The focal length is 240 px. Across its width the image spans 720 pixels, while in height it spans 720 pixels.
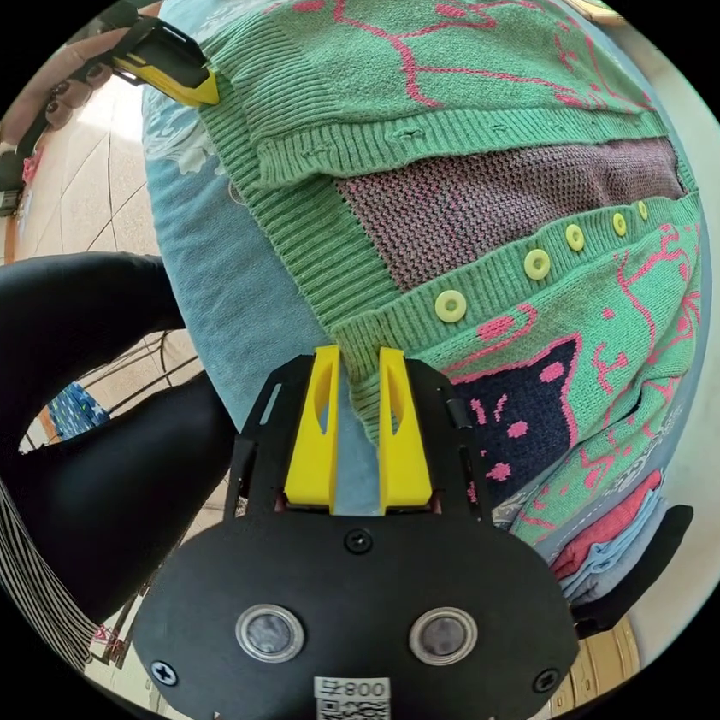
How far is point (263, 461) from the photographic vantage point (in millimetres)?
67

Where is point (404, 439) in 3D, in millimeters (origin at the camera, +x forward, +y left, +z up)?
(75, -14, -26)

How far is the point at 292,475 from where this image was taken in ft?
0.209

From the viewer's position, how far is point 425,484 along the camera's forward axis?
0.063 metres

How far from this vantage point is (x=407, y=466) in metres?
0.067

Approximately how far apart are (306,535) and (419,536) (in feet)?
0.085

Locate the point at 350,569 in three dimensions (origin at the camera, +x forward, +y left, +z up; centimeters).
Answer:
(4.0, 0.2, -4.5)

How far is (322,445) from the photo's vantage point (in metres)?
0.073

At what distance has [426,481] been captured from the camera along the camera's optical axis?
63mm

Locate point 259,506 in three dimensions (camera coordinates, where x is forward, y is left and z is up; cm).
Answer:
(5.6, 2.8, -4.0)

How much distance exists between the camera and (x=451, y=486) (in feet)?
0.203

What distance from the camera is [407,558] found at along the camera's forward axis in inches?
1.65

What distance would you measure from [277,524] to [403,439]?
45 millimetres

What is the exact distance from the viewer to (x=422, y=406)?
0.086 m
